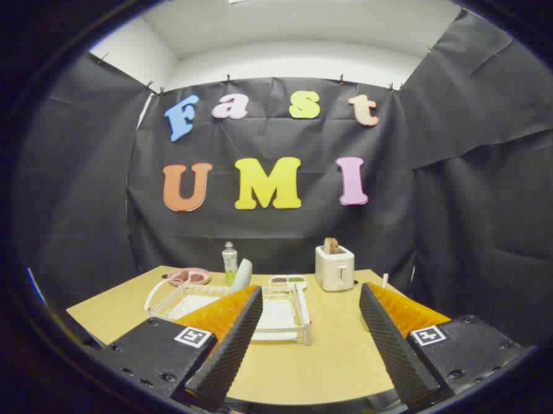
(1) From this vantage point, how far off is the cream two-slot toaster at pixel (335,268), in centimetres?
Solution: 69.6
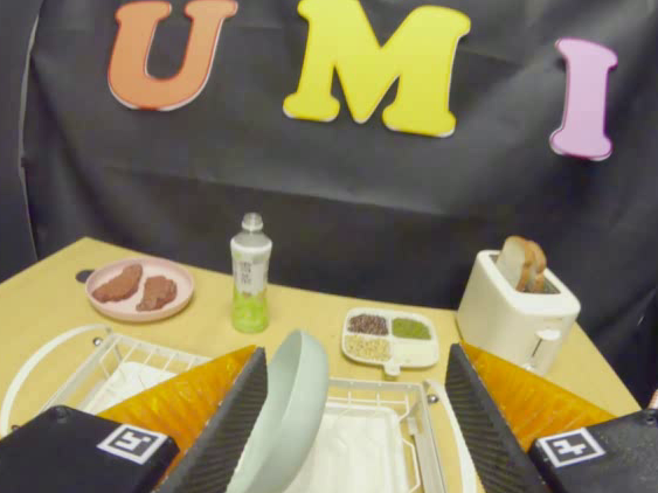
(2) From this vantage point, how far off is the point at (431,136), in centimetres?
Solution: 72.4
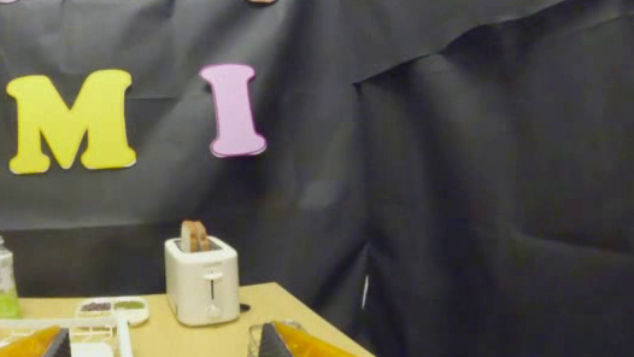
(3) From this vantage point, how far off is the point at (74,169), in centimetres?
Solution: 88.5
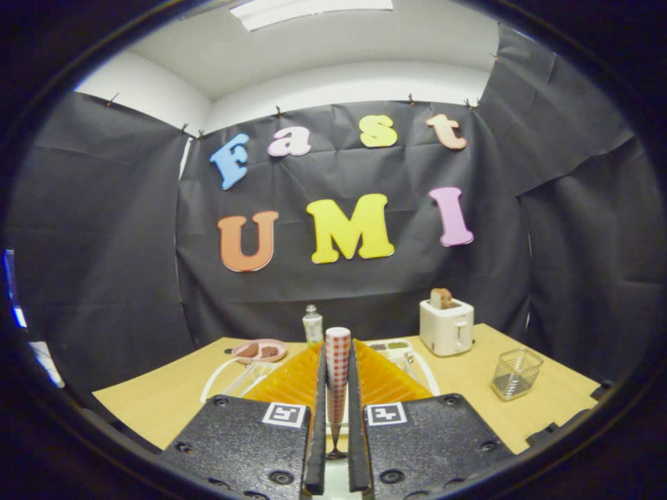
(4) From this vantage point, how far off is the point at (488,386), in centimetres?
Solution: 32.0
